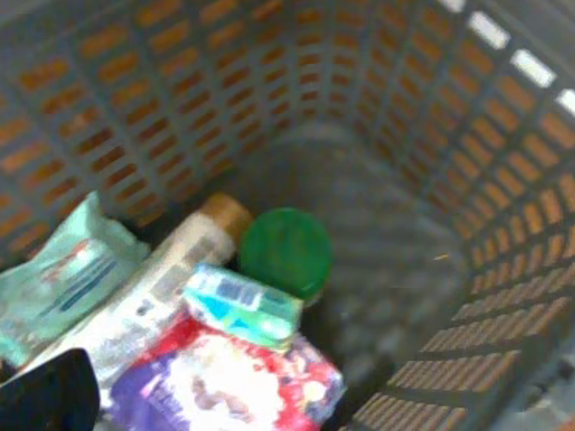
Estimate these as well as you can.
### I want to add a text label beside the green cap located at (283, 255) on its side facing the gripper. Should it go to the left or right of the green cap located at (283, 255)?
right

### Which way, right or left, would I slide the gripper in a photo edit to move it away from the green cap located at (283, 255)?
right

